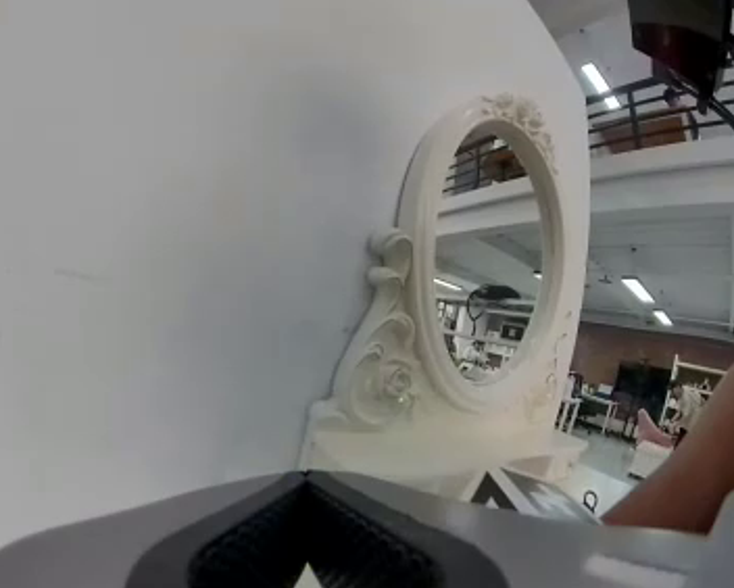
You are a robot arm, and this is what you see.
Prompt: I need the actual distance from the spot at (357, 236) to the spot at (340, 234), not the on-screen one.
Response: 1.2 inches.

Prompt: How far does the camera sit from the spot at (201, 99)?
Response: 14.6 inches.

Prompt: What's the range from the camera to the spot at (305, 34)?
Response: 17.6 inches.

